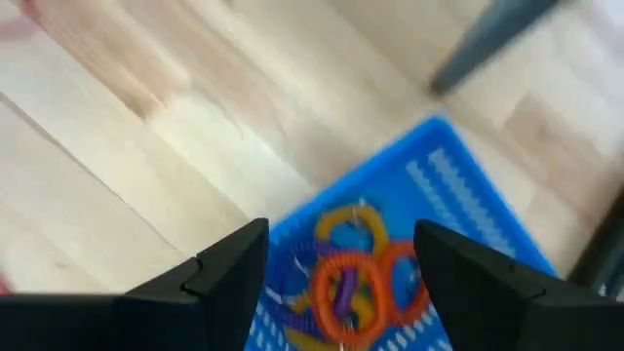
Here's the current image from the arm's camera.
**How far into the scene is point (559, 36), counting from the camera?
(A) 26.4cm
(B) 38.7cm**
(A)

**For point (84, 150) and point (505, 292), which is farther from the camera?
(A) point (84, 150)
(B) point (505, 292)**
(A)

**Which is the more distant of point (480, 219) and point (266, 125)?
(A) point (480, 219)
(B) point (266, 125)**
(B)

